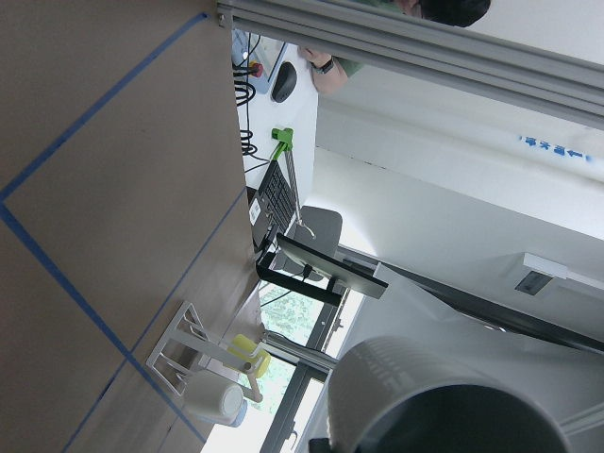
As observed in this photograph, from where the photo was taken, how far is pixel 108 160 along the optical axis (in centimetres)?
49.2

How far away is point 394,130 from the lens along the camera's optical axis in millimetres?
2598

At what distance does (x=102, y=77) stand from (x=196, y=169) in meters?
0.259

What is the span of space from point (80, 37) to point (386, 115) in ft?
7.814

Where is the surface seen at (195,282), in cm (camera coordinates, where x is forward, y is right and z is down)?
(84.2, -20.4, 10.3)

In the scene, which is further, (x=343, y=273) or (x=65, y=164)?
(x=343, y=273)

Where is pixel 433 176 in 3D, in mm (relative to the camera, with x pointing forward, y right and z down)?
(2423, 724, -292)

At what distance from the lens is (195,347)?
77.5cm

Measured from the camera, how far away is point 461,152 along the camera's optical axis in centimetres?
251.7

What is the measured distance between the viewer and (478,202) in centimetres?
236.1

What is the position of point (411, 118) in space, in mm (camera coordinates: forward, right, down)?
(2544, 629, -641)

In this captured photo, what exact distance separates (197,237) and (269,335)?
829 millimetres

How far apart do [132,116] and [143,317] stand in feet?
1.099

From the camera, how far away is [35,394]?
51.2 cm

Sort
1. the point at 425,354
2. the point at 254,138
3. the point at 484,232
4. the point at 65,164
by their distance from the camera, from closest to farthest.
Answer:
the point at 425,354 → the point at 65,164 → the point at 254,138 → the point at 484,232

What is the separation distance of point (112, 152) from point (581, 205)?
2489mm

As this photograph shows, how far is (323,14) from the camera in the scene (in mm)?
525

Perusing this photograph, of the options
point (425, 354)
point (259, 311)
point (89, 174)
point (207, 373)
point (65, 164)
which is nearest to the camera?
point (425, 354)

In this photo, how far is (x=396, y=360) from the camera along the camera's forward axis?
0.696ft

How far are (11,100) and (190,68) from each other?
26.1 cm

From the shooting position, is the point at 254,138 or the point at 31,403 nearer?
the point at 31,403

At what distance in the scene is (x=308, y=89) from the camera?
1.410 m
